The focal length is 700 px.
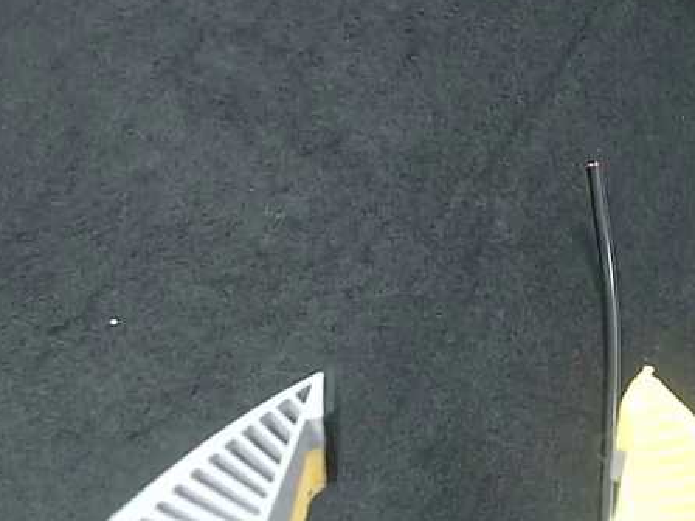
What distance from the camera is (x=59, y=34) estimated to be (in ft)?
0.839

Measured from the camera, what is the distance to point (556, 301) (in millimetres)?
239

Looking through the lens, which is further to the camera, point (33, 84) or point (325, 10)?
point (325, 10)

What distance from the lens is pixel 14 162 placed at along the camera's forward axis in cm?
23.3

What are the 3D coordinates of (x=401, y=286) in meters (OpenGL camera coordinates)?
(0.018, -0.009, -0.233)

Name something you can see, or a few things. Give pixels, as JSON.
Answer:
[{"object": "thin black cord", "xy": [607, 292]}]

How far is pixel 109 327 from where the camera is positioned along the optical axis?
215 mm

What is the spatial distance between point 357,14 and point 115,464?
186 mm

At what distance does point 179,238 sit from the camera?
230mm

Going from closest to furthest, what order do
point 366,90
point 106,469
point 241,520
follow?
point 241,520 < point 106,469 < point 366,90

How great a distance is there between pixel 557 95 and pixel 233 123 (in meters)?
0.126

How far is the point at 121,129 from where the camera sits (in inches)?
9.58

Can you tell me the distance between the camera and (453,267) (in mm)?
239

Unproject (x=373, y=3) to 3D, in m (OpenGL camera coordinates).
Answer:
(0.010, 0.102, -0.282)

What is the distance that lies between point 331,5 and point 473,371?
0.153 m

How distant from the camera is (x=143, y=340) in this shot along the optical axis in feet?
0.705

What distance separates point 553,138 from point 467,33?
0.056 metres

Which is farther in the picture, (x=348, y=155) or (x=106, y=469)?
(x=348, y=155)
